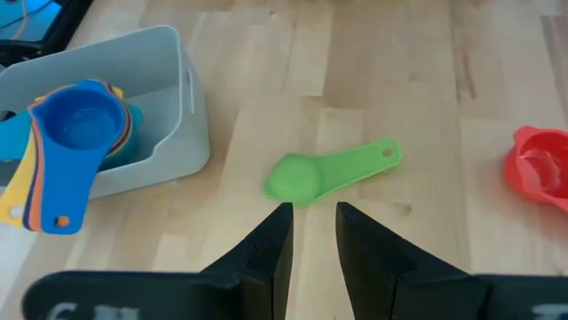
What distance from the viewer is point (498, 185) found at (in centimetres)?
25.9

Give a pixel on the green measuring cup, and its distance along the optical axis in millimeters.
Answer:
(327, 173), 283 millimeters

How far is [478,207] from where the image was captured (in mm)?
254

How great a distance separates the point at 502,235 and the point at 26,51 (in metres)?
0.594

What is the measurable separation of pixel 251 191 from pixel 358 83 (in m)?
0.169

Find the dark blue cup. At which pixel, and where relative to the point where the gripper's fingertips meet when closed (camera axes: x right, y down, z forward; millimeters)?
(75, 129), offset (-212, -52, 162)

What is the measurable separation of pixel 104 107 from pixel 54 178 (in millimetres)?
81

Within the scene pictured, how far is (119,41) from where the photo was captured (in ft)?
0.967

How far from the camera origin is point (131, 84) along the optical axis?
13.59 inches

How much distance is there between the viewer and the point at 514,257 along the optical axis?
0.234m

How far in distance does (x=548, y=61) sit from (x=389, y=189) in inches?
8.93

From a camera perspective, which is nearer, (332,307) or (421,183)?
(332,307)

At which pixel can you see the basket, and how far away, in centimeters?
[193, 133], 26.3 centimeters

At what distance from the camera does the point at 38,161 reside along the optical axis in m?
0.242

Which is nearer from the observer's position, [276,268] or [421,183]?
[276,268]

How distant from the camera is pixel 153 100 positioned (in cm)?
35.9

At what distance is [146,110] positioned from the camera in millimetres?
354

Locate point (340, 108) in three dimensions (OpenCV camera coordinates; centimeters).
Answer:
(5.8, -6.0, 31.4)

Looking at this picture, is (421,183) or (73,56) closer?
(421,183)

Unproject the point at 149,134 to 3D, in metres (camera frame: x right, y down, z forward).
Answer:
(-0.162, -0.034, 0.339)
